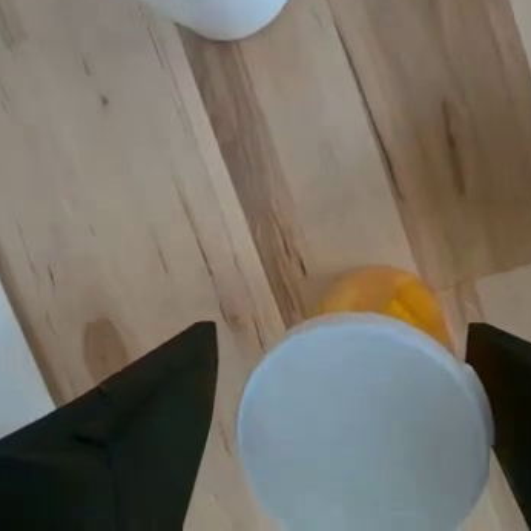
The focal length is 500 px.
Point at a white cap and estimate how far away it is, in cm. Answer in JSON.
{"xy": [366, 428], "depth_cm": 8.0}
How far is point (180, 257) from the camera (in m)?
0.159
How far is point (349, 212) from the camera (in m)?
0.145
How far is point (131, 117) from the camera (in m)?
0.155
